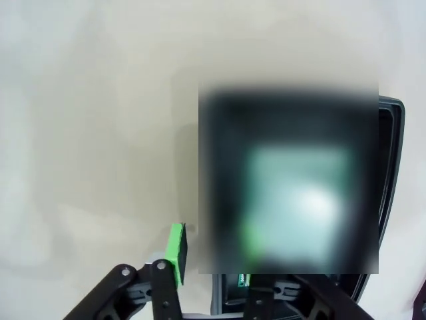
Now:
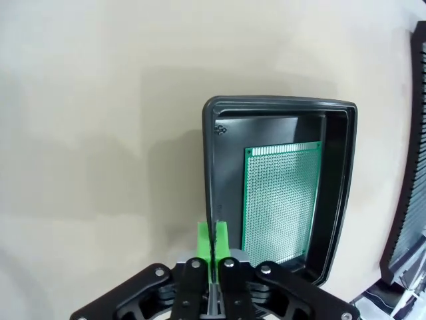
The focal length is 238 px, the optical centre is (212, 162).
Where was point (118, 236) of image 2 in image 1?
[80, 203]
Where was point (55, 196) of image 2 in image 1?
[32, 155]
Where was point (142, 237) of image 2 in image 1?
[101, 208]
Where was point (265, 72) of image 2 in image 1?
[244, 34]
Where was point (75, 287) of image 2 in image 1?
[46, 246]
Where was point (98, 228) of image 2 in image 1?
[64, 191]
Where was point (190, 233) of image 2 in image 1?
[150, 215]
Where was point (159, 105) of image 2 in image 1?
[118, 71]
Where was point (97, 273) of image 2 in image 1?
[63, 237]
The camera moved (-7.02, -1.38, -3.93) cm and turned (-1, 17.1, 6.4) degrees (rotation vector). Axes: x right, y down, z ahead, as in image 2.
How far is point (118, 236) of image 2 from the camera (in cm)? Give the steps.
Match in image 1: (80, 203)
Lens distortion: too large to triangulate
Depth by eye ~ 16.7 cm
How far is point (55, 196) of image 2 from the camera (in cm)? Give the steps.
Match in image 1: (32, 155)
Lens distortion: too large to triangulate
Depth by eye ~ 14.2 cm
